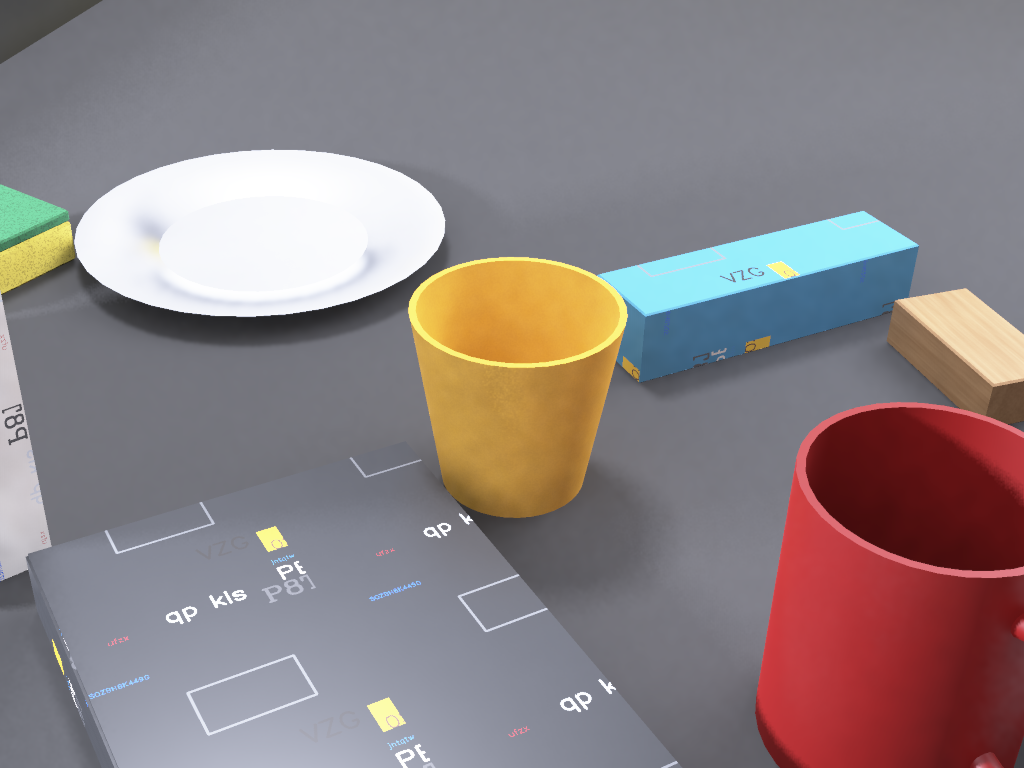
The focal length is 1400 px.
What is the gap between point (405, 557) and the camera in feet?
1.741

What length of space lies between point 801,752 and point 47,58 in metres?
0.803

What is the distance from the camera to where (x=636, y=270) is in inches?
27.66

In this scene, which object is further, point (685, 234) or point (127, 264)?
point (685, 234)

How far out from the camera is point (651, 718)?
503mm

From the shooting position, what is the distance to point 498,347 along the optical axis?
0.628 m

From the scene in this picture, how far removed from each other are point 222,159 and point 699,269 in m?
0.324

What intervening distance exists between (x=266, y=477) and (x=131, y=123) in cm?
41.5

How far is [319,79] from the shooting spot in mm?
1014

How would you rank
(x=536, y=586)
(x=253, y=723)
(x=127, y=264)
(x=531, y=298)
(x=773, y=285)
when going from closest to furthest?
1. (x=253, y=723)
2. (x=536, y=586)
3. (x=531, y=298)
4. (x=773, y=285)
5. (x=127, y=264)

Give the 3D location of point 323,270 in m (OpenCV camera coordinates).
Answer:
(-0.103, -0.062, 0.767)

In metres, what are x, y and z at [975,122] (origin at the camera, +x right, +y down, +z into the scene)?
(0.323, -0.182, 0.977)

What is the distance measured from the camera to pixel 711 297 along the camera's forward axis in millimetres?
682

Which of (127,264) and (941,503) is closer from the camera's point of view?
(941,503)

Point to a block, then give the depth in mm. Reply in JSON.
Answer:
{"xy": [963, 351], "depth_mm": 671}

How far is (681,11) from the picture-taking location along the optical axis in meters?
1.162

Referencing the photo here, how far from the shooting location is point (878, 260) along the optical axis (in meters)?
0.725

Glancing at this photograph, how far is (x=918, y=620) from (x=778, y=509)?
7.46 inches

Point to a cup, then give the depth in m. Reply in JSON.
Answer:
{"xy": [515, 410], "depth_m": 0.555}
